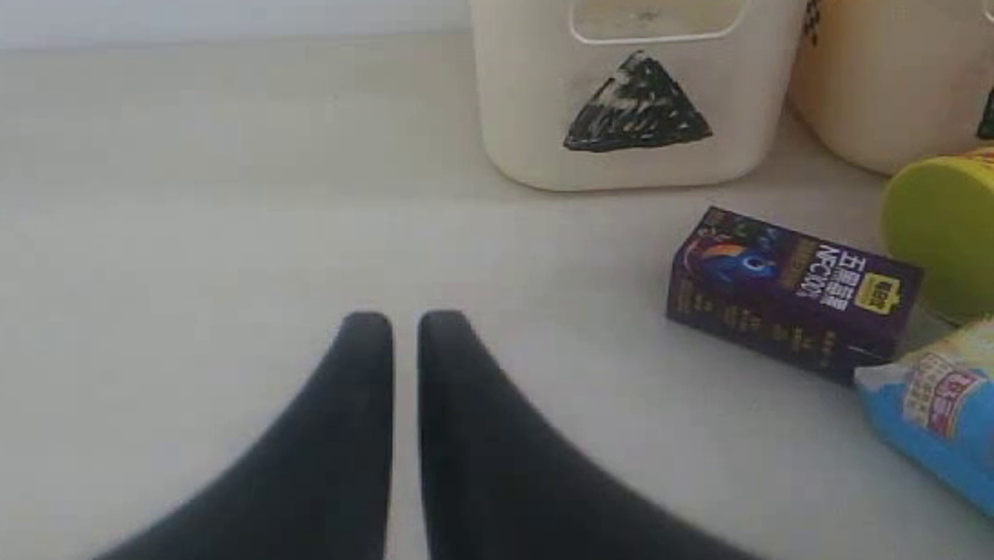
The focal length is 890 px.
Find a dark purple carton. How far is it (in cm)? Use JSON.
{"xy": [818, 304], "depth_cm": 35.2}
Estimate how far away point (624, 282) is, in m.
0.422
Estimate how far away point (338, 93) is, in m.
0.619
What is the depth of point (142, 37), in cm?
71.6
